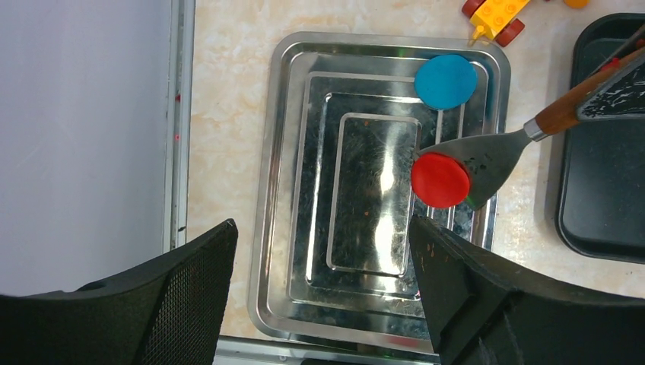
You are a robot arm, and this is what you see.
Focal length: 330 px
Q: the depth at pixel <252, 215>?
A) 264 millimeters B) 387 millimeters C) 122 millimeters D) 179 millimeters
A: B
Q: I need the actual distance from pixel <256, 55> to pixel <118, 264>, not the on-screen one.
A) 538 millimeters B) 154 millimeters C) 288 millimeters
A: C
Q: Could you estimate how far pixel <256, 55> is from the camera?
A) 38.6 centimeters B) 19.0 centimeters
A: A
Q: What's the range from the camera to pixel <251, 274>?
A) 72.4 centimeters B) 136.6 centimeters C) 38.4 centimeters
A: C
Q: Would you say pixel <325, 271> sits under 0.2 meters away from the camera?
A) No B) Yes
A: A
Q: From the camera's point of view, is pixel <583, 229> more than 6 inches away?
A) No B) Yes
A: B
